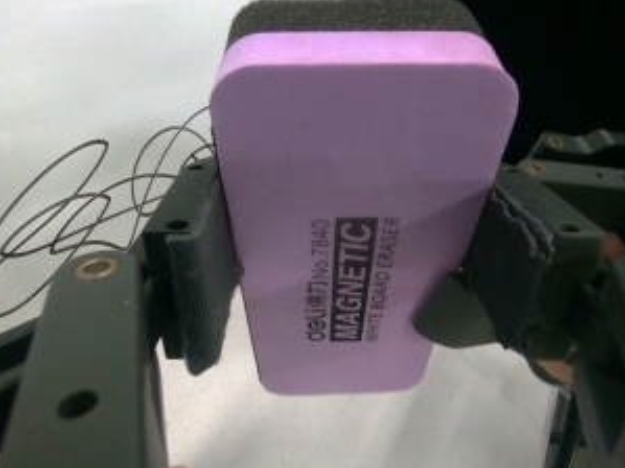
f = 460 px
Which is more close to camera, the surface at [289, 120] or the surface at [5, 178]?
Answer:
surface at [289, 120]
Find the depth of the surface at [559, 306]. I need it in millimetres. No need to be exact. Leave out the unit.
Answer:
76
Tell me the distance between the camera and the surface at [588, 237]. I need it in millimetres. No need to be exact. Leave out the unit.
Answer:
71
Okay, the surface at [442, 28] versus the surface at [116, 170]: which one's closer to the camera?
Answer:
surface at [442, 28]
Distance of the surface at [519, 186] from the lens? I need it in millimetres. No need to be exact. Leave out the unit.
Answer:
90
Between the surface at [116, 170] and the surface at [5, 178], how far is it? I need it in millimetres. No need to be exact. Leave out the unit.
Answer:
36
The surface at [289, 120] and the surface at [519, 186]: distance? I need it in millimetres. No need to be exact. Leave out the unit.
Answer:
48
